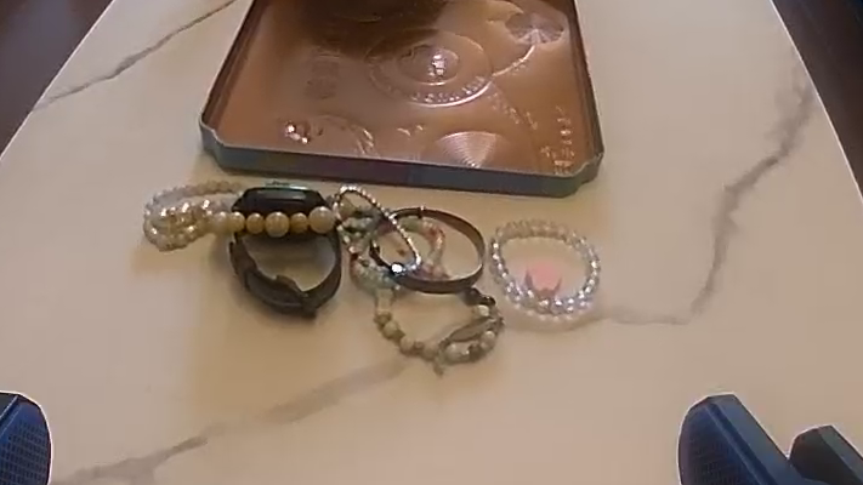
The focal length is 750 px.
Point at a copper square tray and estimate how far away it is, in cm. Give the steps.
Pixel: (399, 75)
Edge pixels: (222, 59), (594, 86)
Size in pixels = √((594 − 222)² + (86 − 59)²) = 373 px
Physical size ≈ 26.8 cm
Depth = focal length × physical size / size in pixels = 750 × 26.8 / 373 = 53.9 cm
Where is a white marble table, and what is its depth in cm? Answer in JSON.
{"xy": [599, 448], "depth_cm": 32.2}
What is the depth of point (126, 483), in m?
0.314
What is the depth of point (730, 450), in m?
0.089
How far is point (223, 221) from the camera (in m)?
0.425
